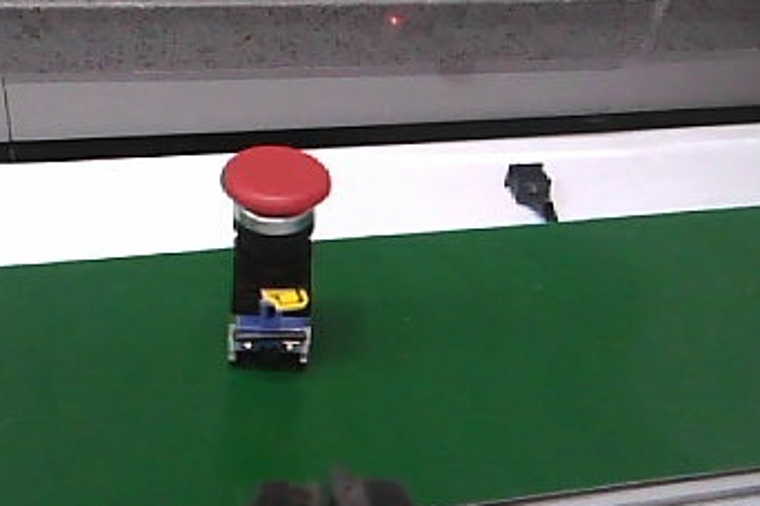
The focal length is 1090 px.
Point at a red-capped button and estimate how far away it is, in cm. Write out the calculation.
Location: (272, 180)
Opposite edges: (223, 180), (330, 180)
Size in pixels = 330 − 223 = 107 px
True size ≈ 3.5 cm
Distance = focal length × true size / size in pixels = 1090 × 3.5 / 107 = 35.7 cm
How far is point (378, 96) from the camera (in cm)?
64.5
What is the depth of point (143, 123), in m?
0.625
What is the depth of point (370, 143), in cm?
66.3
